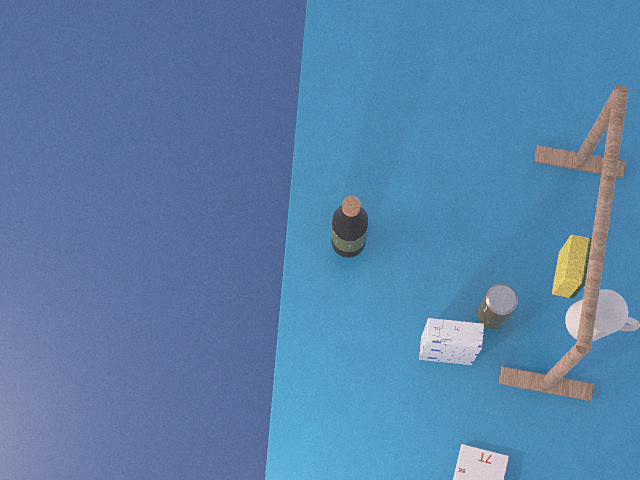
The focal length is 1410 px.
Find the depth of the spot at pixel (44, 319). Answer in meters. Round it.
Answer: 3.1
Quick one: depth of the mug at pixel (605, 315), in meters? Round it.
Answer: 2.1
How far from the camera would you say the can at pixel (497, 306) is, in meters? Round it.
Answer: 2.3
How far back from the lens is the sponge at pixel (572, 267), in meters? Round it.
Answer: 2.2
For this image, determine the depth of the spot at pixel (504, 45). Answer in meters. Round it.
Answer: 2.6
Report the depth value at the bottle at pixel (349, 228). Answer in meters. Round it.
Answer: 2.3
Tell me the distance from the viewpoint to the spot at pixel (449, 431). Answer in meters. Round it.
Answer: 2.4
